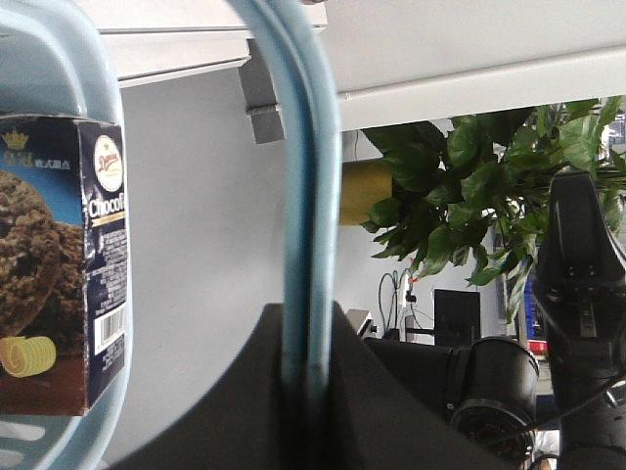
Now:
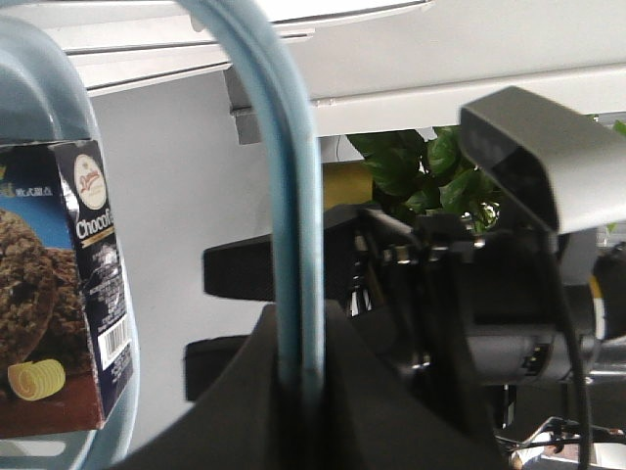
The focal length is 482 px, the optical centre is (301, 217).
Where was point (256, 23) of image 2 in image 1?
moved
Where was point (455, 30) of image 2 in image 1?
[471, 17]
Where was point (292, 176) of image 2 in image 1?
moved
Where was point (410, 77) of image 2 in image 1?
[426, 68]
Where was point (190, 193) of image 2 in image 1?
[207, 191]
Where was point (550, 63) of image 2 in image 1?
[571, 45]
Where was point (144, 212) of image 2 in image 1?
[161, 211]
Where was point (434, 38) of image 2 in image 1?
[450, 26]
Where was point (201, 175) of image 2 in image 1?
[218, 174]
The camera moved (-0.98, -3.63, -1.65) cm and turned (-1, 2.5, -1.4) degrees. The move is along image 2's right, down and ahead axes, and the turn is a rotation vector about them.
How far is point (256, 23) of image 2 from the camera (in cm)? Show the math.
Same point in image 1: it moved, so can't triangulate
Depth ≈ 8.0 cm
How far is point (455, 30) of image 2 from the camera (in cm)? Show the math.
Same point in image 1: (471, 17)
Lens distortion: small
Without the rotation = (471, 17) rotated by (1, -2.5, 1.4) degrees = (454, 14)
Disparity in y = 14 − 30 = -16 px
Pixels from centre = 14 − 217 = -203 px
Depth = (focal length × move down − pixels from centre × move ahead) ÷ disparity = (482 × (-3.63) − (-203) × (-1.65)) ÷ (-16) = (-1749.66 − 334.95) ÷ (-16) = -2084.61 ÷ (-16) = 130.3 cm
